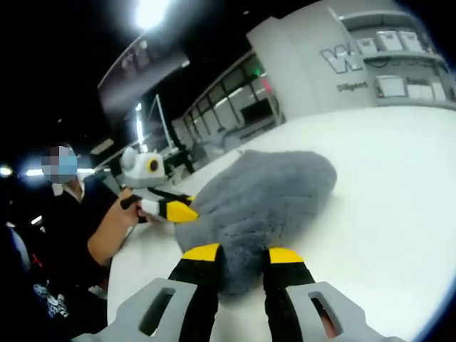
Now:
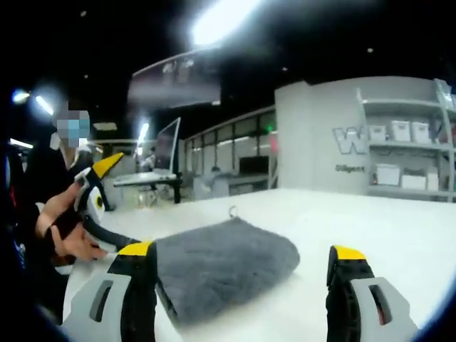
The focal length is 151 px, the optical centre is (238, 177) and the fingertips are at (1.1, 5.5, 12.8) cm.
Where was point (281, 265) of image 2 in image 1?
[316, 183]
